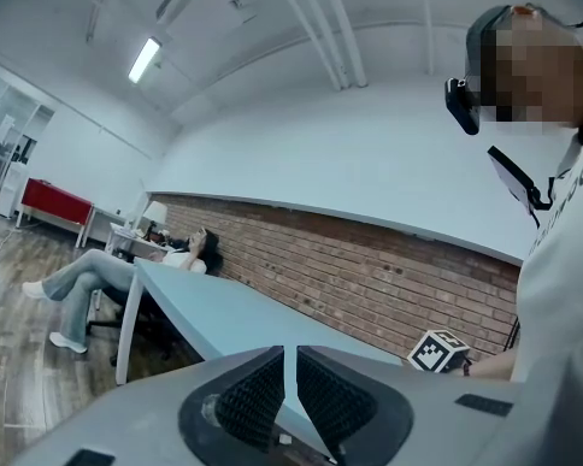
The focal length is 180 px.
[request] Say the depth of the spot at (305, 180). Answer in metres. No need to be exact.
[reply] 1.32 metres.
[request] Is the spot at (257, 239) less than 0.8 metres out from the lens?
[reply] No.
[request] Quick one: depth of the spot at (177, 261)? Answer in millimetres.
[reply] 1267 millimetres.
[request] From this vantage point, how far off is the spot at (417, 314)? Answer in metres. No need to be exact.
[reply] 0.81 metres.
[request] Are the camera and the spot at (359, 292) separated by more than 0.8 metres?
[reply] Yes.
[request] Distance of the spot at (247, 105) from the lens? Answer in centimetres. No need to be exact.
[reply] 234 centimetres.
